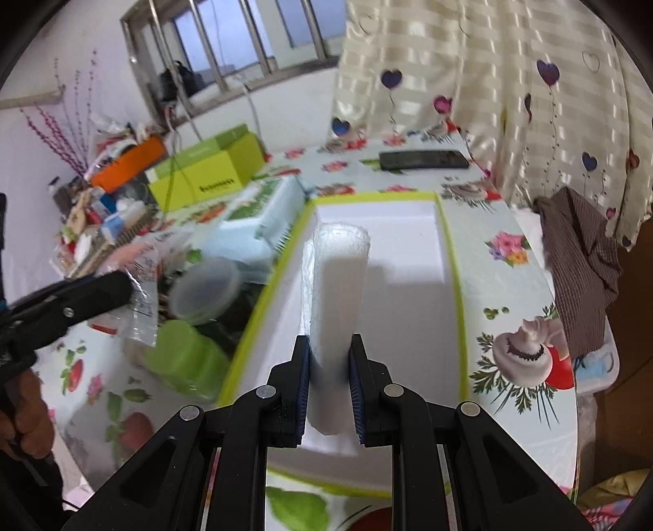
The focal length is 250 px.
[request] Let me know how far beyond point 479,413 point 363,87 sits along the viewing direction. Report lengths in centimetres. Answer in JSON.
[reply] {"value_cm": 34.5}
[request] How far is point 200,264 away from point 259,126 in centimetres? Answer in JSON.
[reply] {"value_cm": 50.6}
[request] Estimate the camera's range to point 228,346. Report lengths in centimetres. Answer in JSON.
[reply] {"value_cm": 20.5}
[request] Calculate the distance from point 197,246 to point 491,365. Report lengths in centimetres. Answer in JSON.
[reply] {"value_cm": 41.7}
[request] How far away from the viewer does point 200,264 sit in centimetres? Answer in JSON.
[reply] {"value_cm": 22.0}
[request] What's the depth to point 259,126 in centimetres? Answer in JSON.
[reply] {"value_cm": 55.0}
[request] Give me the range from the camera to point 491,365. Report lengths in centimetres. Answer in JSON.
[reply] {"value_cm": 15.0}
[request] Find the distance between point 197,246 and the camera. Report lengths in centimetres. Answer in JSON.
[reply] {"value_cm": 37.0}
